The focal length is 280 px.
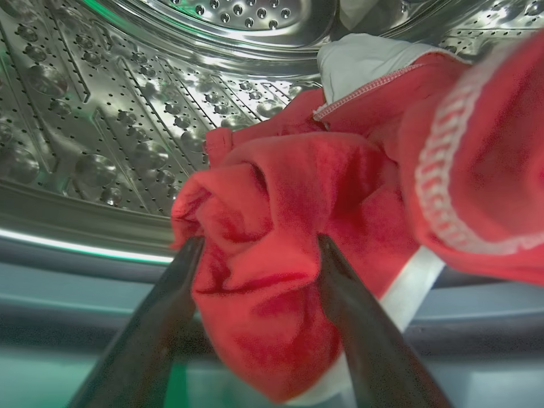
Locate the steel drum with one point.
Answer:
(66, 113)

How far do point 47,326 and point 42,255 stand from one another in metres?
0.03

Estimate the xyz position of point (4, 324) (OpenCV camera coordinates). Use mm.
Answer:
(-94, 43, 89)

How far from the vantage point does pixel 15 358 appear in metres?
0.09

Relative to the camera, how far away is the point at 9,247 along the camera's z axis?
0.10 m

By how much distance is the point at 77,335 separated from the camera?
0.324 ft

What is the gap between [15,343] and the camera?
8.8cm

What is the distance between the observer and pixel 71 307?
0.10m

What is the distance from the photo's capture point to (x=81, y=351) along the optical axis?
9.6 cm

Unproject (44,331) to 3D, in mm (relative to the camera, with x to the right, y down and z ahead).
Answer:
(-83, 47, 94)

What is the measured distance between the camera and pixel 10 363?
0.09m

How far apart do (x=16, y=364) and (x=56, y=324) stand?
16mm

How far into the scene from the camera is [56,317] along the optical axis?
98 millimetres
